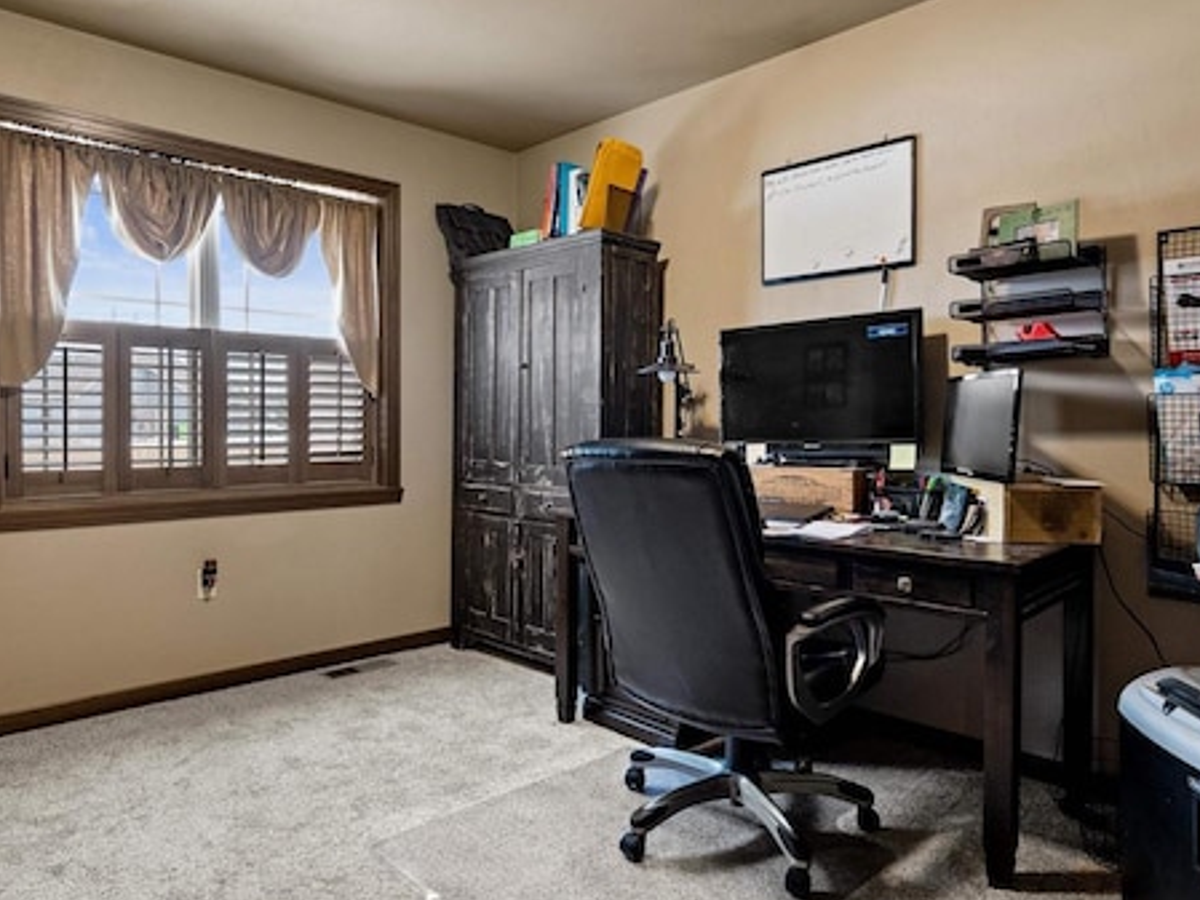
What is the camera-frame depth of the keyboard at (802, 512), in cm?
284.2
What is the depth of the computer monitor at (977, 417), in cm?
249.4
